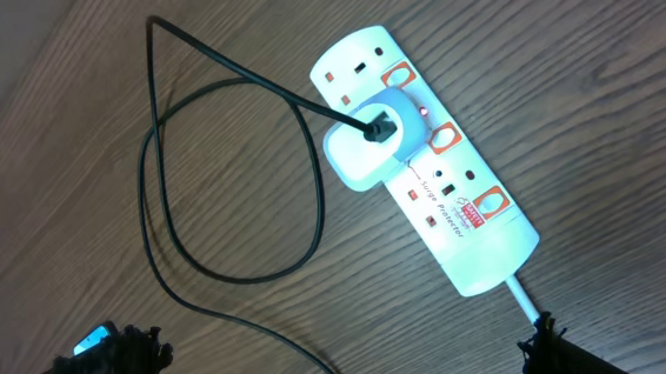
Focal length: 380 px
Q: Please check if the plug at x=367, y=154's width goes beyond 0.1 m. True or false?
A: False
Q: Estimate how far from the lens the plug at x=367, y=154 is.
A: About 9.6 in
